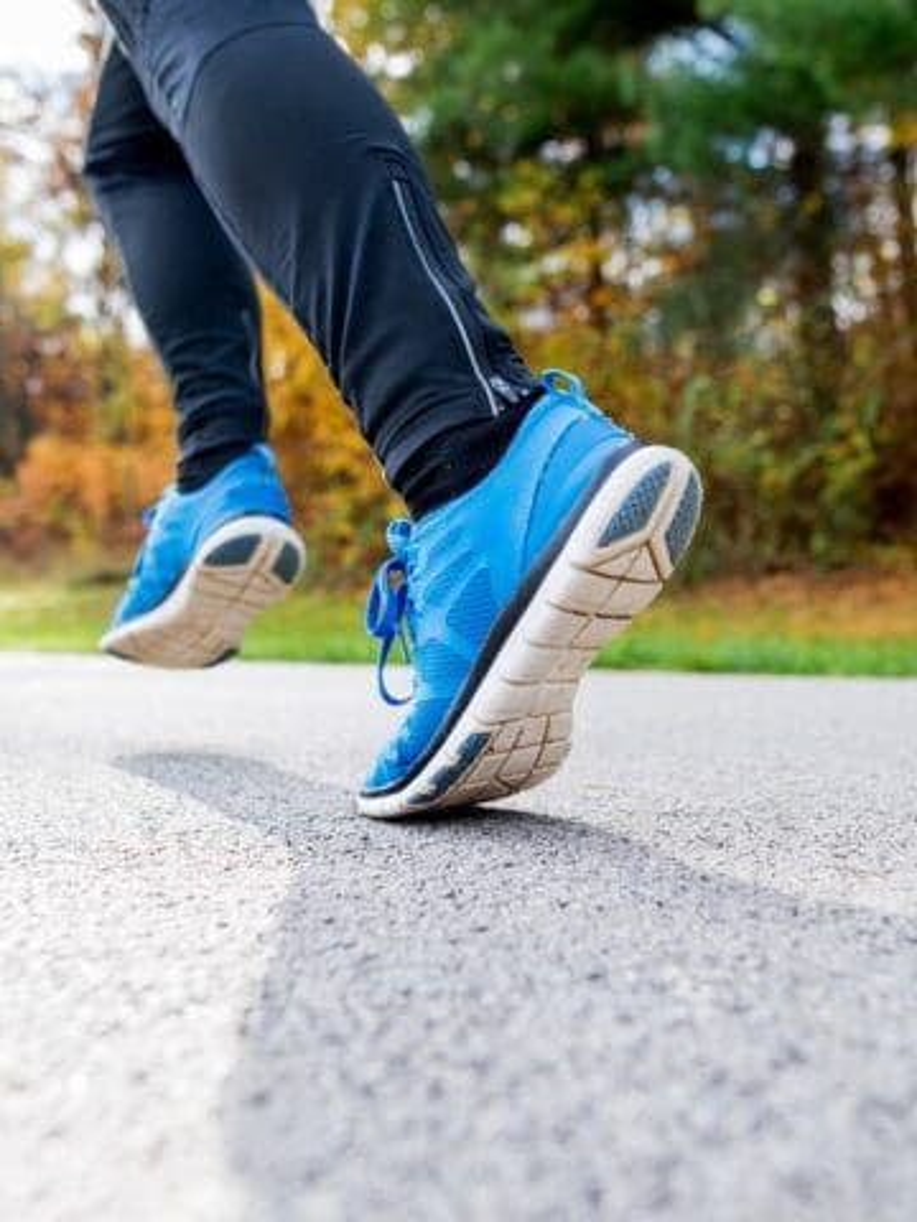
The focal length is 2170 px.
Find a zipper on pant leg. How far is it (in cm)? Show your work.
Location: (444, 286)
Opposite edges: (393, 179), (497, 413)
Size in pixels = sqrt((497 - 393)^2 + (413 - 179)^2) = 256 px
Real size: about 14.9 cm
Distance from the camera = focal length * real size / size in pixels = 2170 * 14.9 / 256 = 126.3 cm
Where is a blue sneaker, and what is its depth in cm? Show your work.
Location: (523, 602)
Opposite edges: (396, 815), (620, 428)
Size in pixels = sqrt((620 - 396)^2 + (815 - 428)^2) = 447 px
Real size: about 25.5 cm
Distance from the camera = focal length * real size / size in pixels = 2170 * 25.5 / 447 = 123.8 cm
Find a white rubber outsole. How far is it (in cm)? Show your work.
Location: (561, 640)
Opposite edges: (396, 818), (686, 459)
Size in pixels = sqrt((686 - 396)^2 + (818 - 459)^2) = 461 px
Real size: about 25.9 cm
Distance from the camera = focal length * real size / size in pixels = 2170 * 25.9 / 461 = 121.9 cm
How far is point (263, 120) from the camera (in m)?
1.272
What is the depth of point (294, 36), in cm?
130.1
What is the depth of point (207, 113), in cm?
129.7
